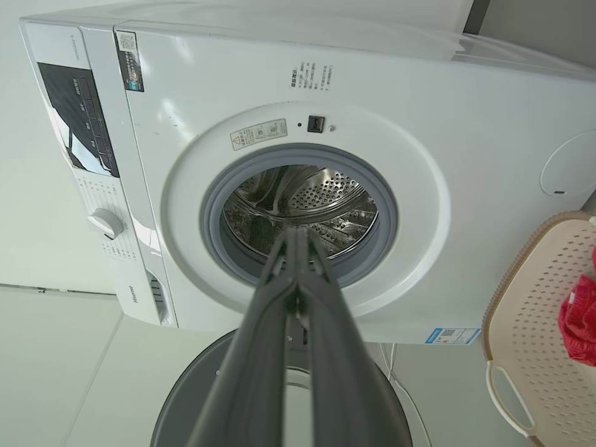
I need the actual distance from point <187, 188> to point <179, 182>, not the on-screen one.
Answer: 1.5 centimeters.
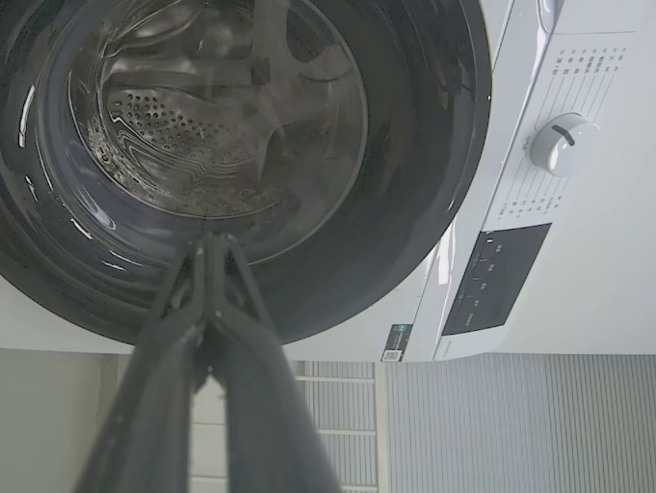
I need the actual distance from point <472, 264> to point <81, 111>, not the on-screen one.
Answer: 45.9 centimeters.
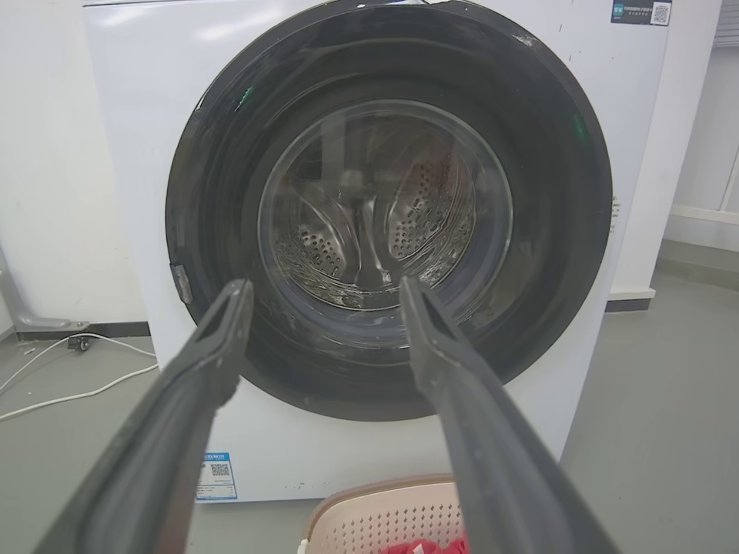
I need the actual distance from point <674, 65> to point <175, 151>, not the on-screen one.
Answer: 123.5 centimeters.
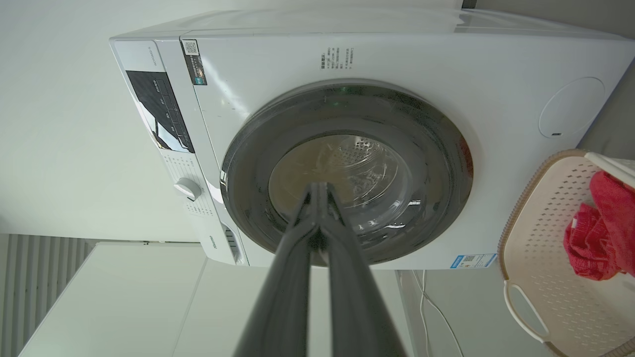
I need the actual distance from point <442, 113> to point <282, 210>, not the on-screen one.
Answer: 38.4 centimeters.
